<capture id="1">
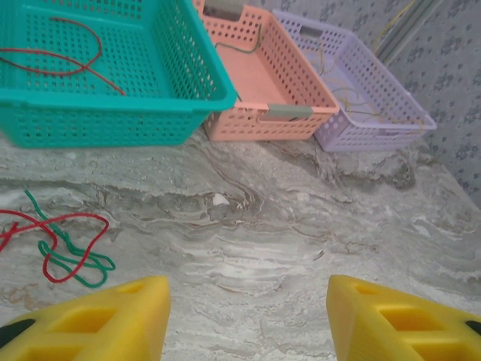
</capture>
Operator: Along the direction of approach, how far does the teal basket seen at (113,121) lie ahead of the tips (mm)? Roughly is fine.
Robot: 230
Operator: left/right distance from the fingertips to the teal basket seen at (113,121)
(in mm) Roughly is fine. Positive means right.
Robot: -139
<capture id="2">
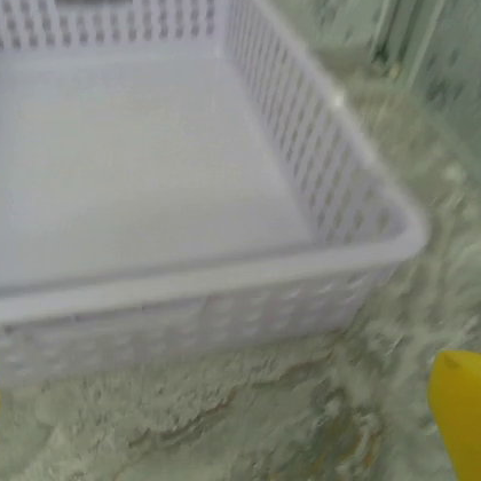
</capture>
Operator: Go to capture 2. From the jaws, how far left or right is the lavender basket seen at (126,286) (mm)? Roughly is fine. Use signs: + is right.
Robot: -28
